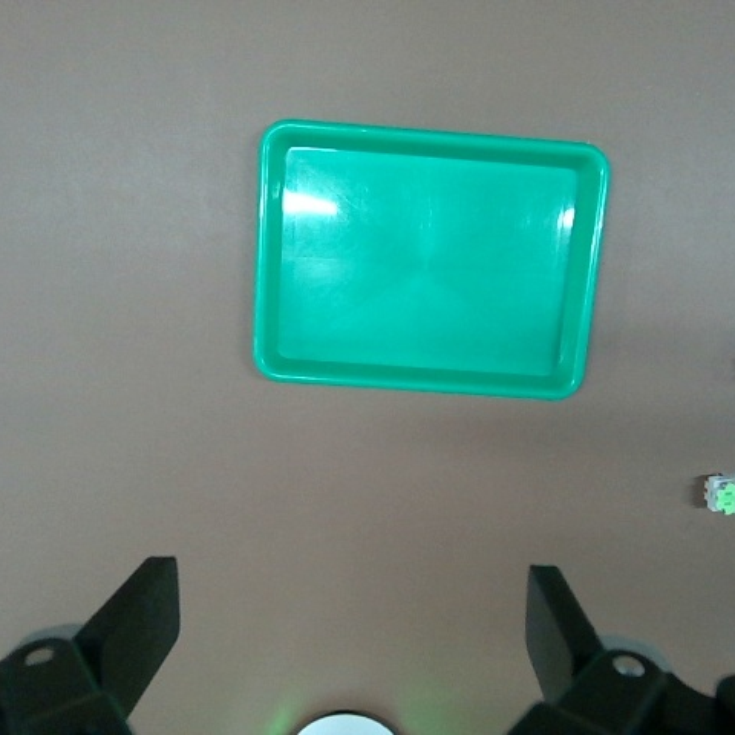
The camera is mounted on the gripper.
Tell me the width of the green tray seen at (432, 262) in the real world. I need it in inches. From the image, the width of the green tray seen at (432, 262) is estimated at 13.2in.
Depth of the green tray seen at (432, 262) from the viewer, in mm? In camera coordinates, the green tray seen at (432, 262) has a depth of 606mm.
